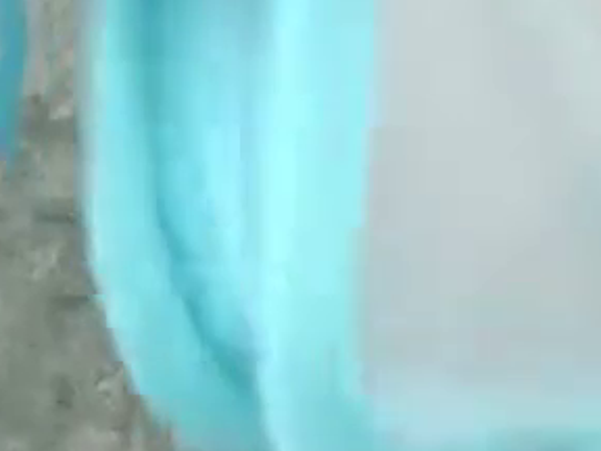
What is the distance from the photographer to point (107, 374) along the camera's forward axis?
0.21 m

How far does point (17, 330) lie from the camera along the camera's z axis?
0.676 feet

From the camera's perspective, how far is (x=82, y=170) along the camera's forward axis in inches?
8.57

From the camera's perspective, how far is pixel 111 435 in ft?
0.67

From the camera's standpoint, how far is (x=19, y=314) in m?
0.21

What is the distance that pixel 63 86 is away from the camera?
0.22 m

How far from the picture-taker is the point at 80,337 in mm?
209

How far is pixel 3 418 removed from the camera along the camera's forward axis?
0.659ft

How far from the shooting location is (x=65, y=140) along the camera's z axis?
0.22 m
